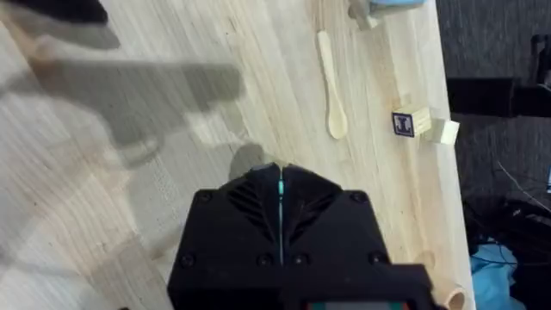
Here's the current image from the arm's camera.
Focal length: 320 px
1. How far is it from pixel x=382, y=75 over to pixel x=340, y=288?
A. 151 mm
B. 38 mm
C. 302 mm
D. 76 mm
C
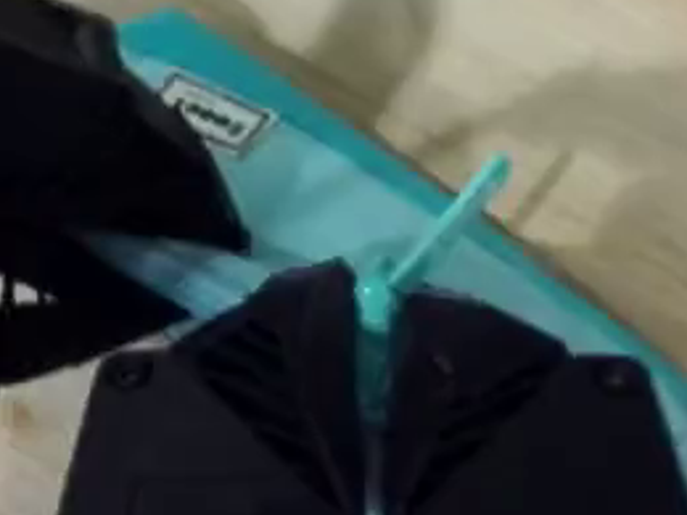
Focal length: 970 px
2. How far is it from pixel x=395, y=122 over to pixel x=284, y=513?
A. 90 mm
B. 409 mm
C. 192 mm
C
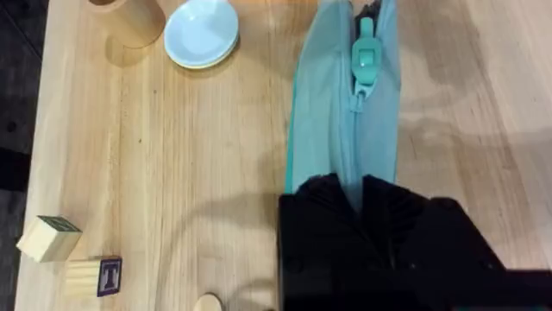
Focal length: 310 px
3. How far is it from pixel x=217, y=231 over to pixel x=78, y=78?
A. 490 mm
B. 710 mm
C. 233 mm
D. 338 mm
C
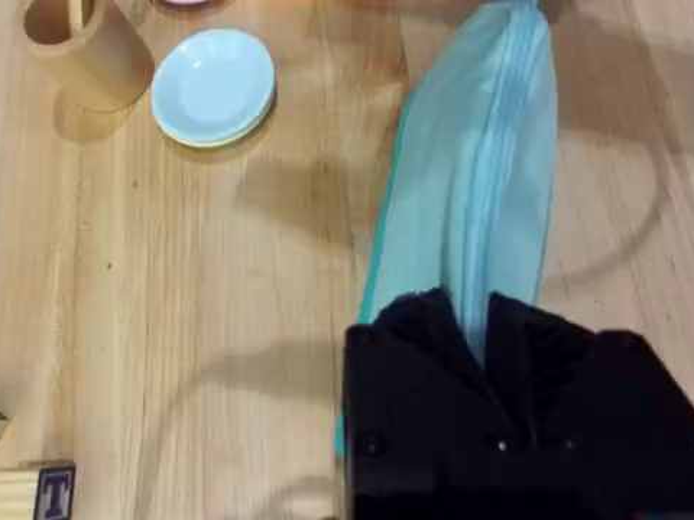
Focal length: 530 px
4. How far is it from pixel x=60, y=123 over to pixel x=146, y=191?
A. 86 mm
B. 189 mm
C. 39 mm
A
